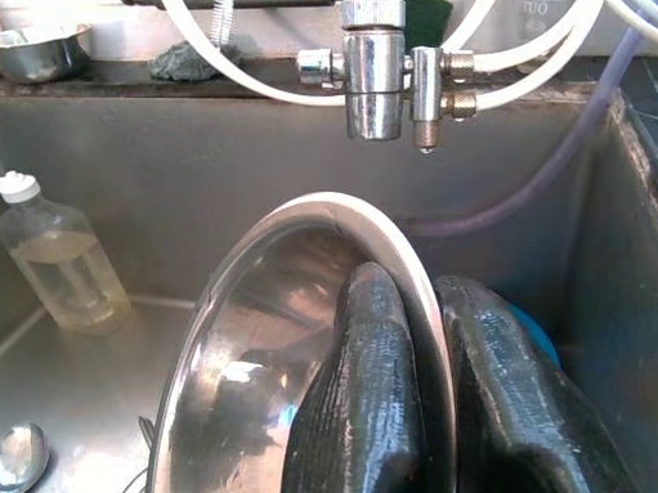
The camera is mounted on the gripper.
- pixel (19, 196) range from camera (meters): 0.464
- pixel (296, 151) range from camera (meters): 0.414
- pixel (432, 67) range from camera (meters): 0.199
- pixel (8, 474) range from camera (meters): 0.410
